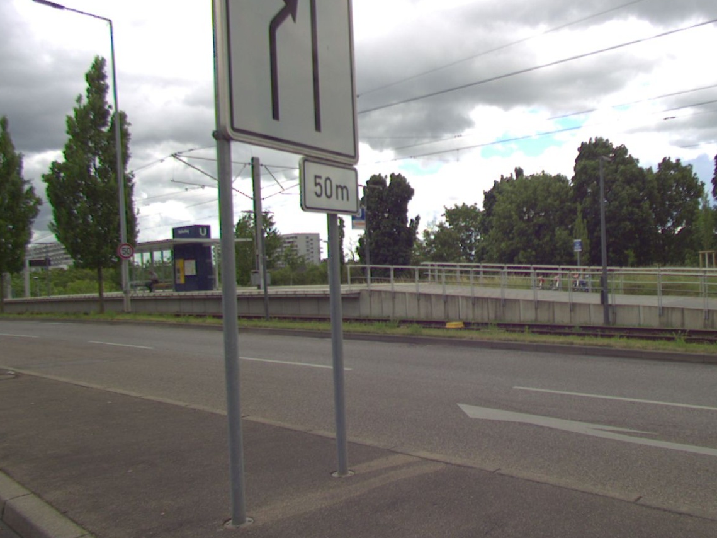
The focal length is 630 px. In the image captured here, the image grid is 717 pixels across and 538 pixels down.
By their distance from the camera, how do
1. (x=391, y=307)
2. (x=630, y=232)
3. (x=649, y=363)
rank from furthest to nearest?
(x=630, y=232)
(x=391, y=307)
(x=649, y=363)

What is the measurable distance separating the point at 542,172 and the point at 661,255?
10.7 m

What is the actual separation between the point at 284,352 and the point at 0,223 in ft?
89.4

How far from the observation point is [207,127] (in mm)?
3346

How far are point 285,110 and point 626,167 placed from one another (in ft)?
145

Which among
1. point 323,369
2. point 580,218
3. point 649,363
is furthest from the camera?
point 580,218

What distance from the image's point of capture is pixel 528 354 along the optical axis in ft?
36.2

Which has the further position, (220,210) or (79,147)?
(79,147)

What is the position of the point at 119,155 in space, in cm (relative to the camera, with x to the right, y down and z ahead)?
(-895, -422, 2550)

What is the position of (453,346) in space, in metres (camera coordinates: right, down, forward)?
(1.95, 1.54, 12.70)

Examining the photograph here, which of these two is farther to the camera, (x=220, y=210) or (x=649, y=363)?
(x=649, y=363)

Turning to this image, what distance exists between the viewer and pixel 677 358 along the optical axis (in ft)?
31.2

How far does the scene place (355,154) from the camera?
14.5 feet

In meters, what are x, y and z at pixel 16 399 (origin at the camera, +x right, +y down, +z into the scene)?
(-3.89, 1.46, 7.88)

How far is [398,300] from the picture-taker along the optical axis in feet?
75.3

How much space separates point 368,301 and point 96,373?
44.9ft

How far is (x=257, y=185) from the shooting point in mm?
32117

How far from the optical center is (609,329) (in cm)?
1578

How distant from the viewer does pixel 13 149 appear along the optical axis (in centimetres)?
3633

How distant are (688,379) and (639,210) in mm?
36688

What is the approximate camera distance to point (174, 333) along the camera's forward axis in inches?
741

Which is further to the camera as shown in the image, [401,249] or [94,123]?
[401,249]

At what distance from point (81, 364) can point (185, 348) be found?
2486mm
